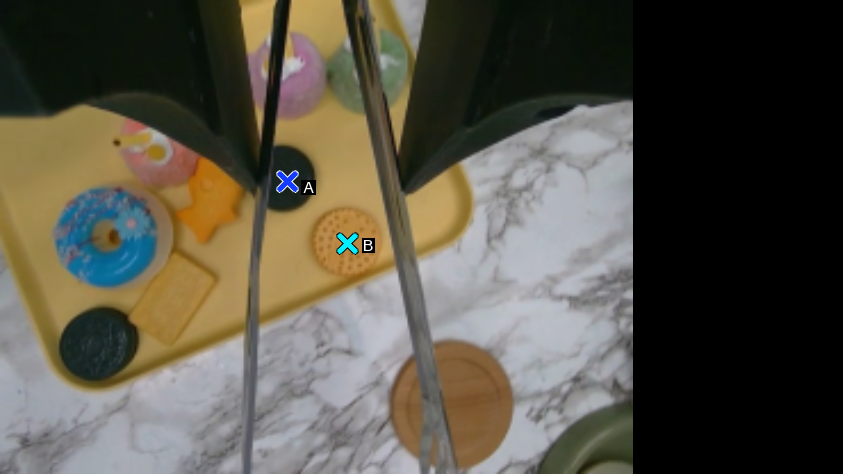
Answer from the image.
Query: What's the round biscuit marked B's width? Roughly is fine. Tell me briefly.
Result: roughly 2 inches
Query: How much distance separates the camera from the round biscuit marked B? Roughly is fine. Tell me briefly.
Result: 10 inches.
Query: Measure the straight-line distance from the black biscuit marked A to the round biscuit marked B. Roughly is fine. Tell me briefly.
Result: approx 2 inches
